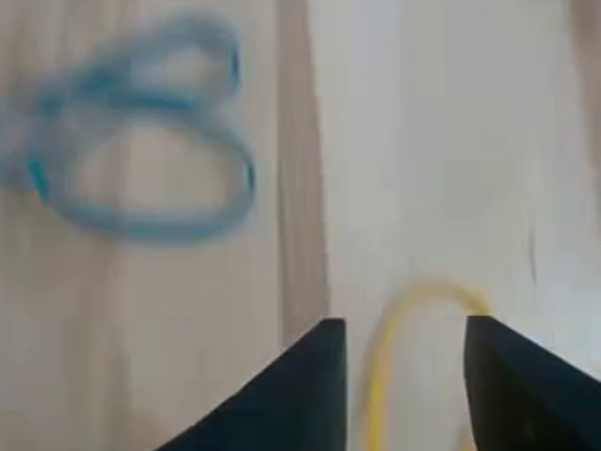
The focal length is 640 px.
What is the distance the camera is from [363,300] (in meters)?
0.20

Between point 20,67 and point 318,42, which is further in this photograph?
point 318,42

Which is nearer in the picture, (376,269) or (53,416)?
(53,416)

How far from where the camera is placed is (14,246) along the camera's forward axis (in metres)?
0.17

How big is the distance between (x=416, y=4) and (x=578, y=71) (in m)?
0.07

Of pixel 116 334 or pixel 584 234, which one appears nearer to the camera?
pixel 116 334

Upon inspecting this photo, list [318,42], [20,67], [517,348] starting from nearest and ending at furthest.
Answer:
[517,348] → [20,67] → [318,42]

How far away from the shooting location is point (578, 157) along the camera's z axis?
0.23 meters

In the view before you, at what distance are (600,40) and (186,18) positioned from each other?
0.535 feet

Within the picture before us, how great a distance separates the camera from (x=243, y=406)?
0.07 m

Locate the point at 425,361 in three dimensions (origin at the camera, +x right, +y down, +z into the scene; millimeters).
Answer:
(39, 43, 195)

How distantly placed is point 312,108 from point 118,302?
85mm

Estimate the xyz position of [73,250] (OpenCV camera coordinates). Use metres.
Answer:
(-0.061, 0.007, 0.178)

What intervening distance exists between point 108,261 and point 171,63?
6.4 cm

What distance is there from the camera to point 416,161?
212mm

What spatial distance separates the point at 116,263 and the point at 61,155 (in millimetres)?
34

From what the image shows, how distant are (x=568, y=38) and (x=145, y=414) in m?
0.21

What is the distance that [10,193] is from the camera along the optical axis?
0.18 meters

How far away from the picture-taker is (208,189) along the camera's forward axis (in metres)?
0.19

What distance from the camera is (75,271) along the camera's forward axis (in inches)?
6.97

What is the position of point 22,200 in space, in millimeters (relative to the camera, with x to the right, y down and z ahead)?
(-75, -7, 178)

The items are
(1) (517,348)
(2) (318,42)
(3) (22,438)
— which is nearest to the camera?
(1) (517,348)

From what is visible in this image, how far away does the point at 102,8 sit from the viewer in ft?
0.65
